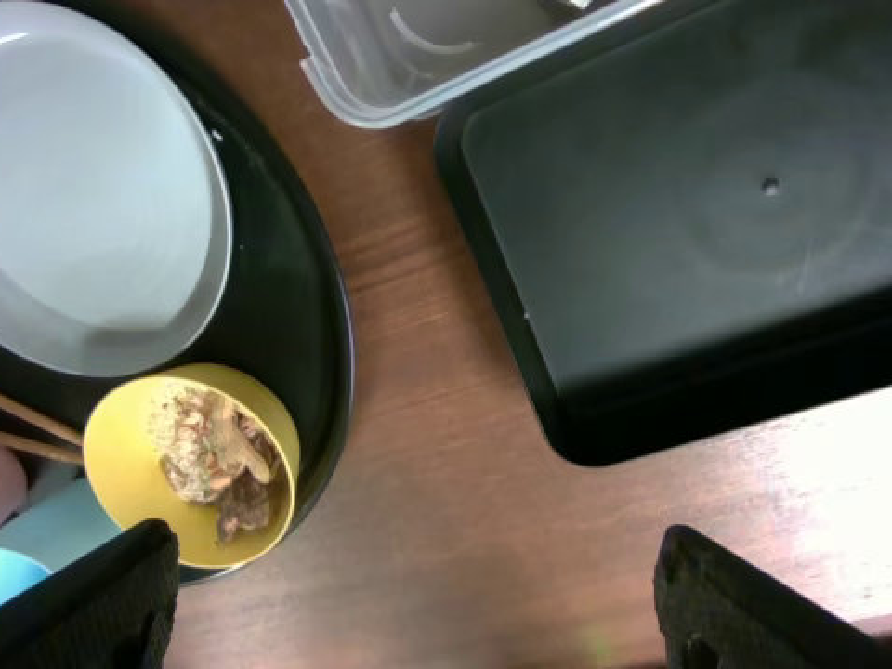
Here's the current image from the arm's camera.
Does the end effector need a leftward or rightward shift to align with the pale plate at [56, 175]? left
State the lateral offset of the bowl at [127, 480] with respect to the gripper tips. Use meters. 0.17 m to the left
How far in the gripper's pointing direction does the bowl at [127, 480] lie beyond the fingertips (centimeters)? 21 cm
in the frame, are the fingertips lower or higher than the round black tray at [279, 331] lower
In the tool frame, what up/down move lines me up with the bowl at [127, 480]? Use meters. 0.15 m down
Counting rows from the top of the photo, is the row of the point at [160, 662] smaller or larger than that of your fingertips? larger
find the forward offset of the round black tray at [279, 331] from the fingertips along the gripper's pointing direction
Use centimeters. 23 cm
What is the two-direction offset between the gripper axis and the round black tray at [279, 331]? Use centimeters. 8 cm to the left and 7 cm down
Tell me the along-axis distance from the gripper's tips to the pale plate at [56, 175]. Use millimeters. 248 mm
